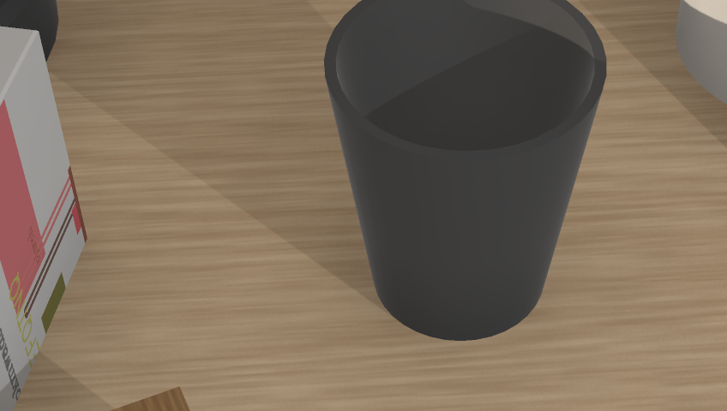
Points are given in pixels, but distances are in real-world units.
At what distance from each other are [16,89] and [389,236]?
4.04 inches

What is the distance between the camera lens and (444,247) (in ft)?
1.30

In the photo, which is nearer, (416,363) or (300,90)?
(416,363)

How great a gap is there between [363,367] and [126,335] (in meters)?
0.07

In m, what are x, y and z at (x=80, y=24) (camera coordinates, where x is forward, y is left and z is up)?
(0.531, 0.097, 0.062)

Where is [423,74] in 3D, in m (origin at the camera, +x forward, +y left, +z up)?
(0.429, -0.017, 0.036)

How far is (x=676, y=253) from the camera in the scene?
45.3cm

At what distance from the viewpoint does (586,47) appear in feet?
1.30

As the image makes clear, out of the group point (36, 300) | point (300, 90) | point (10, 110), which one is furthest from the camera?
point (300, 90)

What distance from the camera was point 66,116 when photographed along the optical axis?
0.50 metres

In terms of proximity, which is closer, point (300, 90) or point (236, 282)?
point (236, 282)

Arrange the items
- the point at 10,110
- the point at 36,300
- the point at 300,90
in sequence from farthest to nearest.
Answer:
the point at 300,90 > the point at 36,300 > the point at 10,110

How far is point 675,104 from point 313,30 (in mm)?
124

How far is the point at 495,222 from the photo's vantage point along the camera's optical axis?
0.39 m

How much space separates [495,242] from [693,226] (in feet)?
0.30

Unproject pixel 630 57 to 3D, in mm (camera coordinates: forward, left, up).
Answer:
(512, -88, 49)

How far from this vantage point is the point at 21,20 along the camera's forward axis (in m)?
0.49

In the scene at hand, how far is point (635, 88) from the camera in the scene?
50.1 centimetres

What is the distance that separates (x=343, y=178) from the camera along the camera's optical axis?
0.48 meters

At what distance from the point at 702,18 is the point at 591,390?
135mm

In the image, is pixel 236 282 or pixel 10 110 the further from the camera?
pixel 236 282

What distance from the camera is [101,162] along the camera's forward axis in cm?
48.5

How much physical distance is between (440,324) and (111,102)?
0.14 meters
